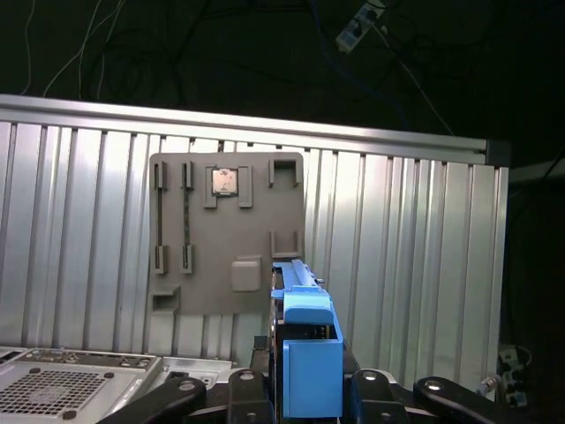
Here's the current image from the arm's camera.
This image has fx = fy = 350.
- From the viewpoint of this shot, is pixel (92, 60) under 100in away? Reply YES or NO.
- YES
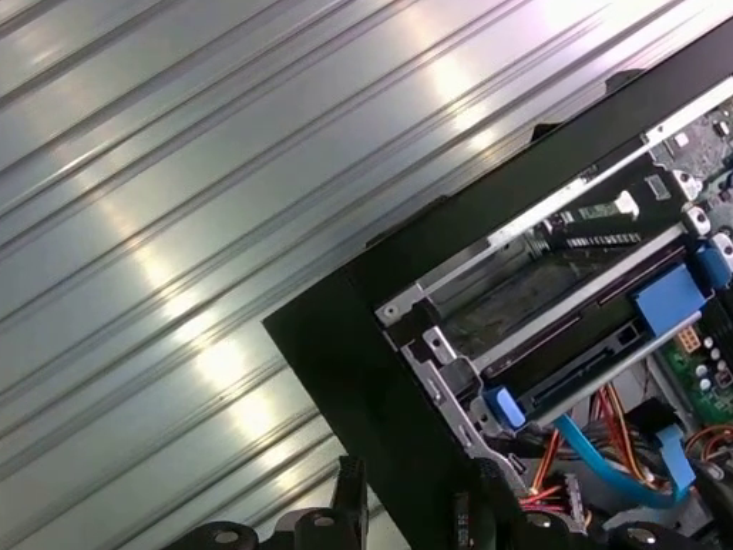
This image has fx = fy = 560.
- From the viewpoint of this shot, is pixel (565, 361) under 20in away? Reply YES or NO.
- YES
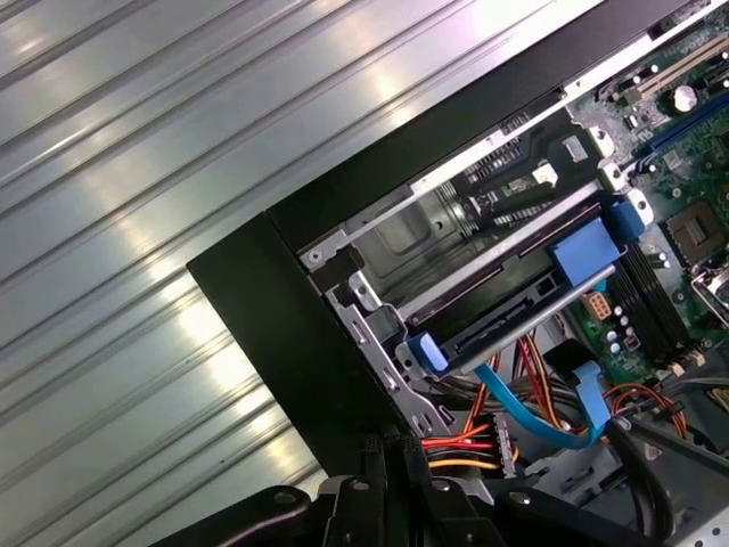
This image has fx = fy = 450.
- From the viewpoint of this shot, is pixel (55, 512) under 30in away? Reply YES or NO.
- YES
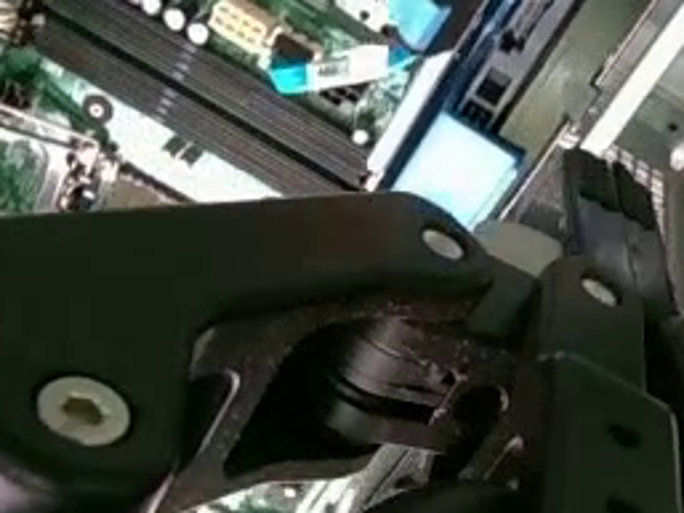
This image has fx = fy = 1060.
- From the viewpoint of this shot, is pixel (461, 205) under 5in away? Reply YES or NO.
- NO
